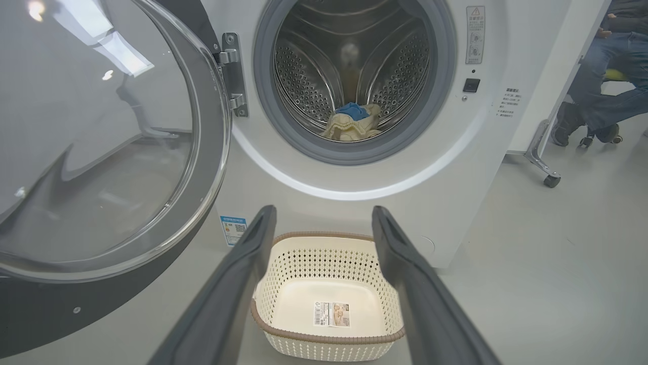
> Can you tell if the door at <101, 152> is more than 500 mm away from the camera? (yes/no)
no
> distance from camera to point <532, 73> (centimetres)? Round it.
Close to 35 cm.
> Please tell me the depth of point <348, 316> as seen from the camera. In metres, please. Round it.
Around 0.53 m.
